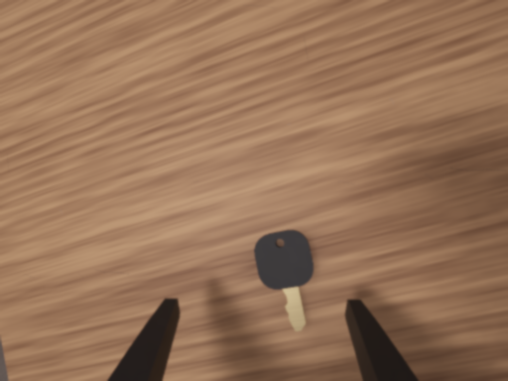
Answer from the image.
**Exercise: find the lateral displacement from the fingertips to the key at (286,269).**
right by 0.4in

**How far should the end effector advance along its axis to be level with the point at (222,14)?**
approx. 3.5in

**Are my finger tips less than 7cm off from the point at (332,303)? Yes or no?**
yes

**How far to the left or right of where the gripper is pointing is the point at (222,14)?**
left by 0.8in

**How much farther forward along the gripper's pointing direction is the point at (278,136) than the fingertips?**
approx. 2.1in

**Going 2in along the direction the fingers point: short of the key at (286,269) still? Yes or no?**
no

